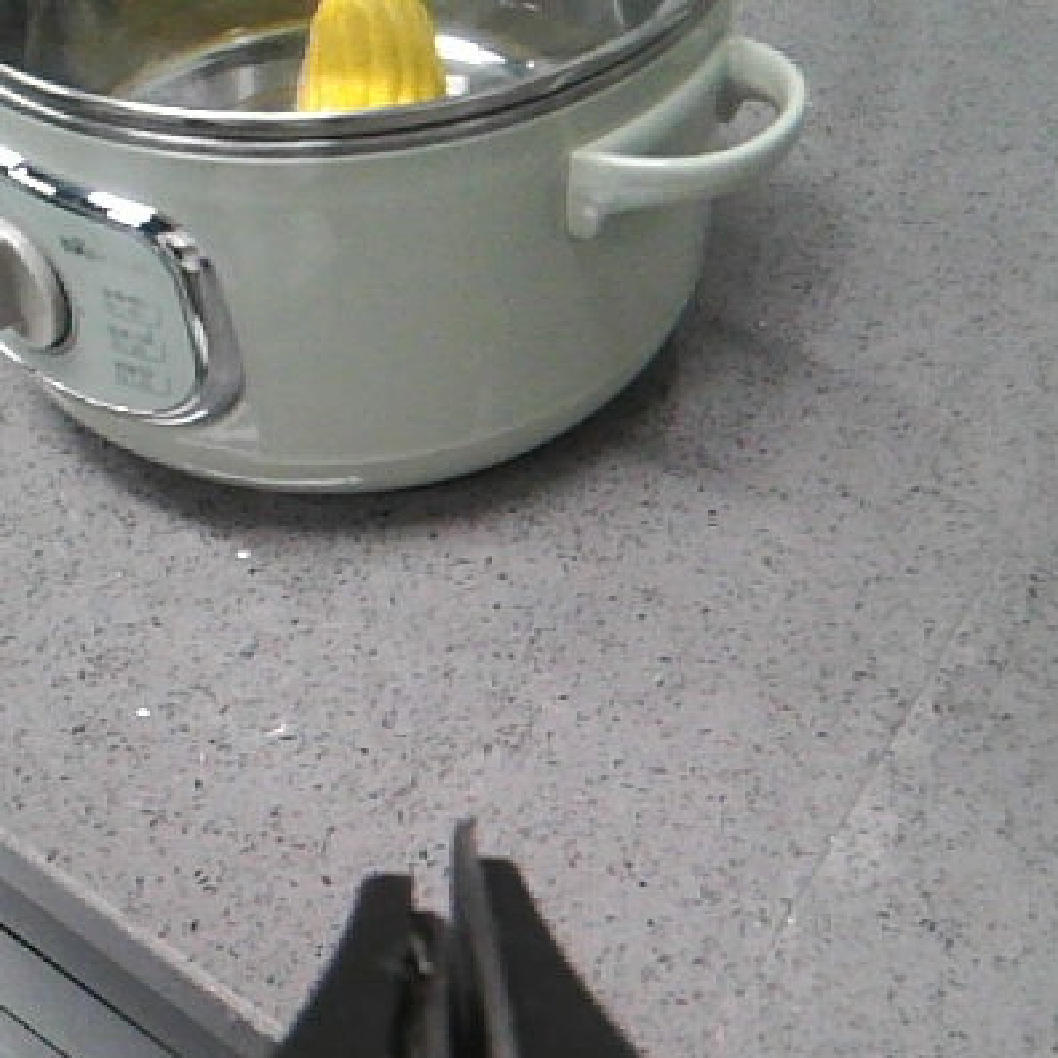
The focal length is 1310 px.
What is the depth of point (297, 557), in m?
0.408
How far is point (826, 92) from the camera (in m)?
0.561
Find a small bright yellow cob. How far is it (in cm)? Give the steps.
Position in the image: (364, 54)
Endpoints: (305, 57), (442, 57)
Span in the image = 442 - 305 = 137 px
True span ≈ 4.4 cm
Depth = focal length * true span / span in the image = 1310 * 4.4 / 137 = 42.1 cm
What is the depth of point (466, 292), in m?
0.343
